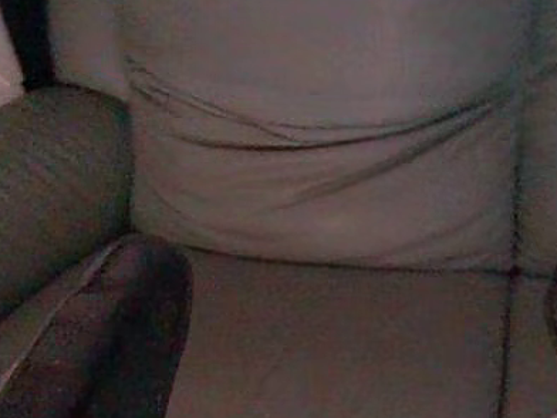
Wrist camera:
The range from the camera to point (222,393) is 49 cm.
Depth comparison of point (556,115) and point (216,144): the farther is point (216,144).
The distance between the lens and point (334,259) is 62 cm.
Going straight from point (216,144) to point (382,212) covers 20 cm.
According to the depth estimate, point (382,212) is 60 cm from the camera.
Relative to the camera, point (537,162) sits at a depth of 57 cm.
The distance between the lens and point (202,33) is 62 cm.
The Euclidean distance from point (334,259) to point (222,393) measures 20 cm.
